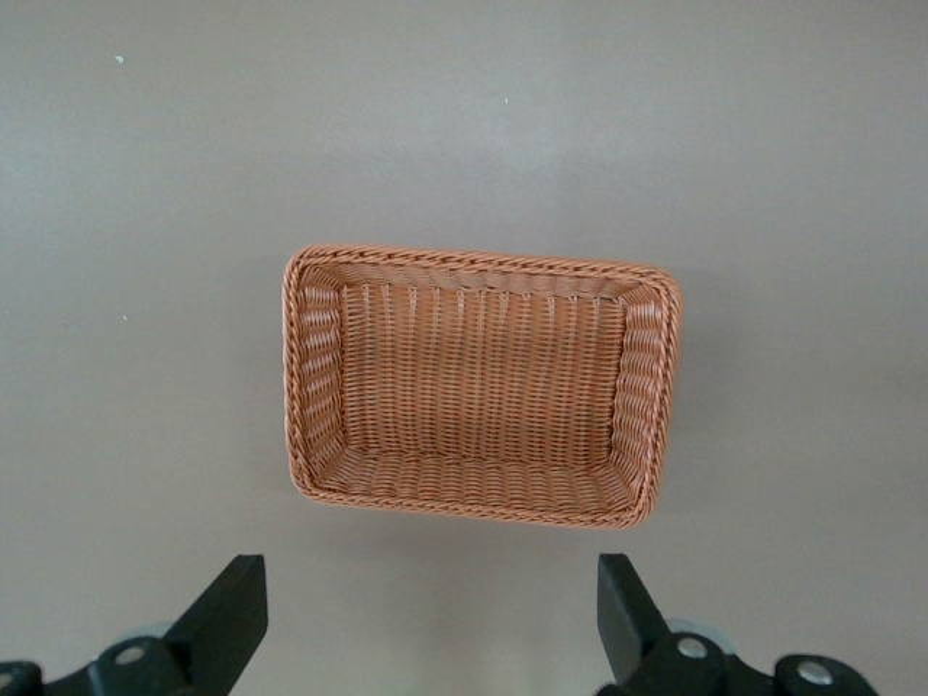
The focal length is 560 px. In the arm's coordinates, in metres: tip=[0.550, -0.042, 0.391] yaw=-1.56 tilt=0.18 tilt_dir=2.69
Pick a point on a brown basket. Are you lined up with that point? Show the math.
Brown basket: pixel (461, 383)
Going straight down, the gripper lands at: (490, 317)
Offset right in the image ≈ -0.030 m
Offset up in the image ≈ -0.066 m
Image right, in the arm's axes = (cos(yaw), sin(yaw)) = (cos(-1.56), sin(-1.56)) = (0.011, -1.000)
Image up, in the arm's axes = (-sin(yaw), cos(yaw)) = (1.000, 0.011)
Move = offset right × image right + offset up × image up = -0.030 × (0.011, -1.000) + (-0.066) × (1.000, 0.011) = (-0.066, 0.029) m
New position = tip + move = (0.550, -0.042) + (-0.066, 0.029) = (0.484, -0.013) m
Distance to move = √((-0.066)² + 0.029²) = 0.072 m
Lined up (within 0.02 m)? 0.072 ≥ 0.02, so no
